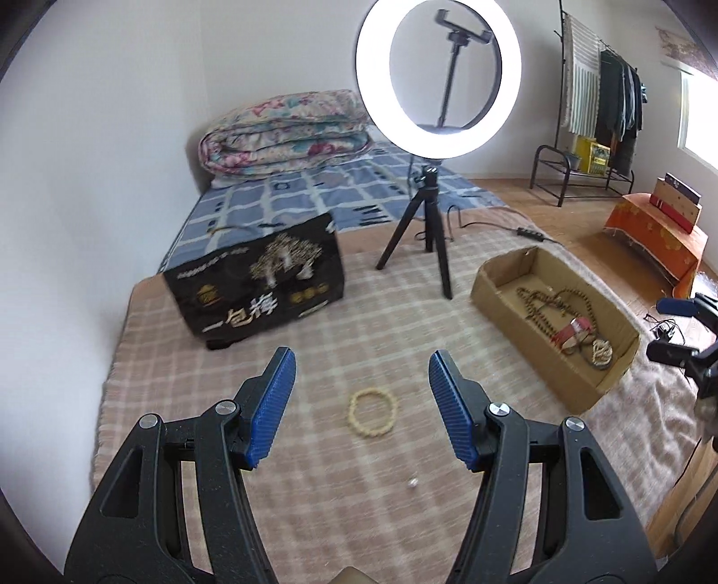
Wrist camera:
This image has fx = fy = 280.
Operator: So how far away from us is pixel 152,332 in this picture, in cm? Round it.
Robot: 38 cm.
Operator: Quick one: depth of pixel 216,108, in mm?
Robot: 1121 mm.
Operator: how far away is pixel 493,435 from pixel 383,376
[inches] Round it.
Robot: 11 in.
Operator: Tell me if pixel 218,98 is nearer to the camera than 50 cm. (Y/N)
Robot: N.
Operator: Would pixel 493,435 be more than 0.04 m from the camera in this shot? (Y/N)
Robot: Y.
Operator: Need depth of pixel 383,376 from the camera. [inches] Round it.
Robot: 13 in.
